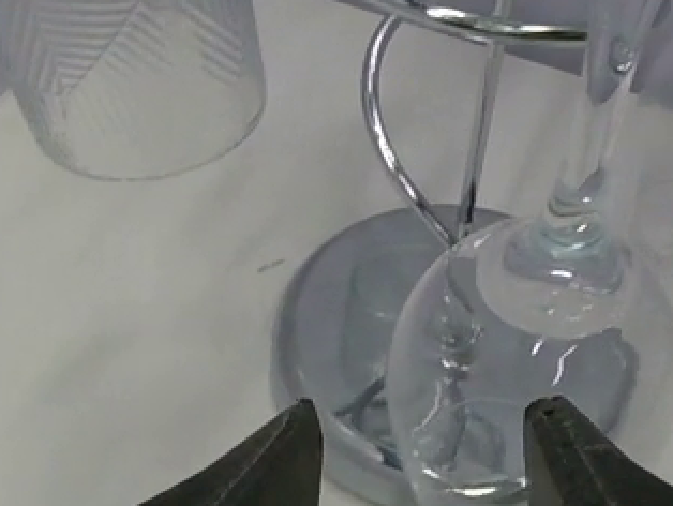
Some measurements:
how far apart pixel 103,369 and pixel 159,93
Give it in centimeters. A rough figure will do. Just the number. 15
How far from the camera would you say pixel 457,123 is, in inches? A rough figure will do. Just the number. 18
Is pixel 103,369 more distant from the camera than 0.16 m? Yes
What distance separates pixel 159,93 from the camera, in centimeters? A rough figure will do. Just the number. 23
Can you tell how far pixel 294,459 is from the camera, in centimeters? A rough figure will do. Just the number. 12
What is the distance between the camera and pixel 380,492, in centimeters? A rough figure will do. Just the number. 29
